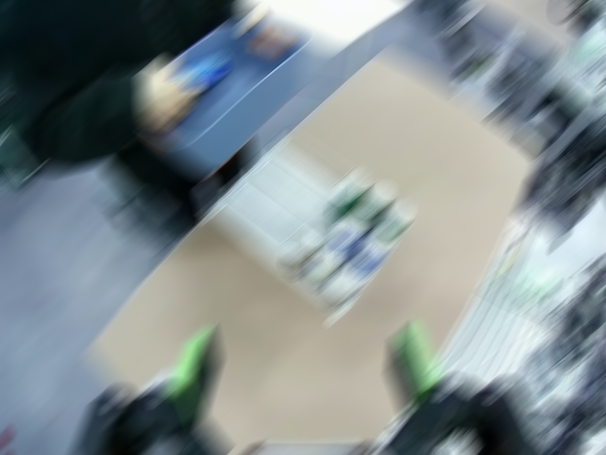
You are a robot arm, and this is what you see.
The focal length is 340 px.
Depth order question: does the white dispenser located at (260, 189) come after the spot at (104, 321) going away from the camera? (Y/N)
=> N
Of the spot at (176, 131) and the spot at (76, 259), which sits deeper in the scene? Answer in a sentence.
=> The spot at (76, 259) is farther.
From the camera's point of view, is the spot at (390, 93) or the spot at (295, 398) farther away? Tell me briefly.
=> the spot at (390, 93)
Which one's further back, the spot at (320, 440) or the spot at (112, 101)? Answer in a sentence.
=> The spot at (320, 440) is more distant.
